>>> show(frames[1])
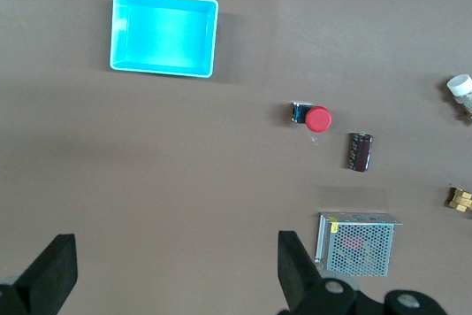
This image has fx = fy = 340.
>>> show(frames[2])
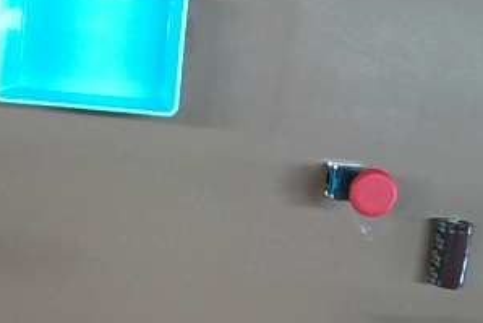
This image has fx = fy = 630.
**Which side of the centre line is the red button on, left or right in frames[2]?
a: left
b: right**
b: right

